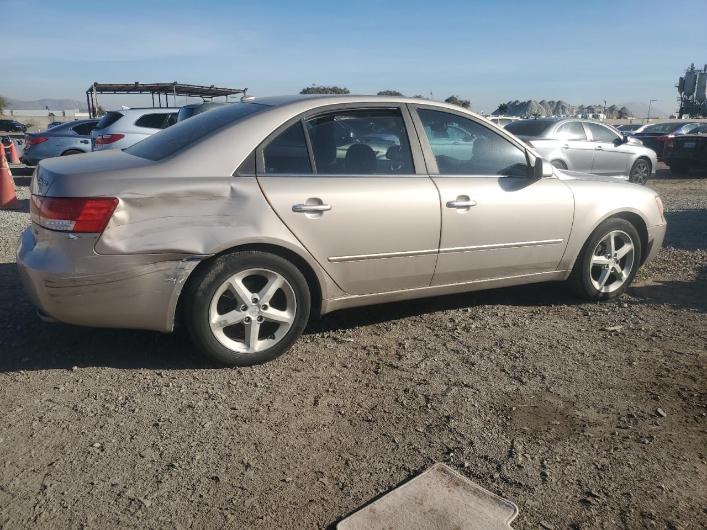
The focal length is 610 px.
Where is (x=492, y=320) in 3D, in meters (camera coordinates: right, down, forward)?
(1.07, 0.43, 4.66)

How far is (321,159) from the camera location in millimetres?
3900

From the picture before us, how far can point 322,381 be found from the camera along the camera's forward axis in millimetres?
3629

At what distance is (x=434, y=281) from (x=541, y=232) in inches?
37.9

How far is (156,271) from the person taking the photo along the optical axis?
11.2ft

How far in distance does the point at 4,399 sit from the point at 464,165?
3.27 m

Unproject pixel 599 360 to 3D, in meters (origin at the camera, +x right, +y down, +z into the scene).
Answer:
(1.60, 0.62, 3.96)

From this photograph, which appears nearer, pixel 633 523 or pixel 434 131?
pixel 633 523

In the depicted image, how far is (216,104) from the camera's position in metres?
12.1

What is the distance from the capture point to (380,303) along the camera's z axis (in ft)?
14.1

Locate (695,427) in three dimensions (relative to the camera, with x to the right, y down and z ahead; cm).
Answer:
(178, 84, 315)

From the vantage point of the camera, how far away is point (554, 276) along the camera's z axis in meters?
4.84

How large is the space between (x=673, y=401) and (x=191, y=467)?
104 inches

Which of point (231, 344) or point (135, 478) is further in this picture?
point (231, 344)

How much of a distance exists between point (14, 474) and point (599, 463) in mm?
2613

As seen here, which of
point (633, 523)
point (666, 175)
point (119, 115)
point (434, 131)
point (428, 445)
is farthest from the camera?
point (666, 175)

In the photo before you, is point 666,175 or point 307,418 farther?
point 666,175

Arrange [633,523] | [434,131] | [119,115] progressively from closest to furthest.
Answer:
1. [633,523]
2. [434,131]
3. [119,115]

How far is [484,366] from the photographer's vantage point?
12.6 feet

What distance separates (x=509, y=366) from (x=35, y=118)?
189 feet

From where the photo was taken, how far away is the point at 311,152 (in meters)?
3.88

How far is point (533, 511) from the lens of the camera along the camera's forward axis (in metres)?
2.47

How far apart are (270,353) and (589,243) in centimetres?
275
